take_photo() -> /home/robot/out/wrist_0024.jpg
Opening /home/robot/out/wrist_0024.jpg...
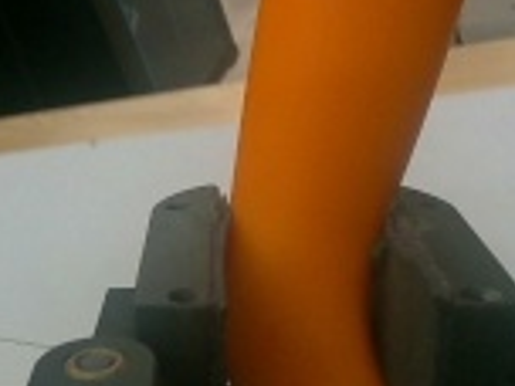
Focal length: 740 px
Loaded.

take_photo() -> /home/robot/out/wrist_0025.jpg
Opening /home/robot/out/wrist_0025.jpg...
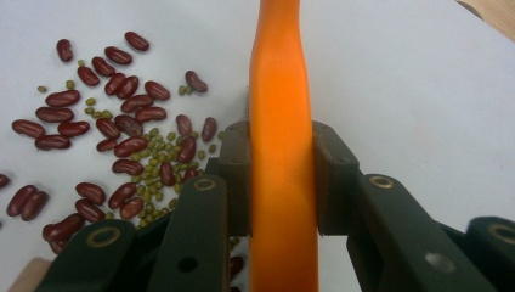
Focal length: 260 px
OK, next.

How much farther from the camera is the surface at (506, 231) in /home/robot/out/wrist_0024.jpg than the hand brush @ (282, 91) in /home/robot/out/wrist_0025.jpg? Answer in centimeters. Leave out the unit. 20.8
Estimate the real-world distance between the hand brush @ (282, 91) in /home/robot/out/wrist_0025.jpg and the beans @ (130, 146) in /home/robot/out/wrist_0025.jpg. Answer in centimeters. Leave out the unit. 10.1
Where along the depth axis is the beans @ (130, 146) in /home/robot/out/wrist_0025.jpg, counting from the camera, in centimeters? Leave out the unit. 14.4
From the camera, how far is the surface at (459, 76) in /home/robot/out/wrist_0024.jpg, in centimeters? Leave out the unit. 44.2
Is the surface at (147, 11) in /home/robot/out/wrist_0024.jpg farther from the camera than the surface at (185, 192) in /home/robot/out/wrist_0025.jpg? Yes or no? Yes.
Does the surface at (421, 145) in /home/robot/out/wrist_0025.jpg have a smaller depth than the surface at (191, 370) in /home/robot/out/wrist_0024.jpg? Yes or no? No.
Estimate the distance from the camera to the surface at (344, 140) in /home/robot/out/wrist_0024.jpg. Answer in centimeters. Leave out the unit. 8.5
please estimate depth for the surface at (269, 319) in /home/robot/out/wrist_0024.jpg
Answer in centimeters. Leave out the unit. 9.1
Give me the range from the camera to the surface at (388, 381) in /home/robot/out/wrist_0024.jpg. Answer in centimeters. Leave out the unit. 9.0
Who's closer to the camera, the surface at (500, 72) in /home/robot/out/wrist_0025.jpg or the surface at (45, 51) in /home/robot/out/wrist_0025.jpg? surface at (45, 51) in /home/robot/out/wrist_0025.jpg
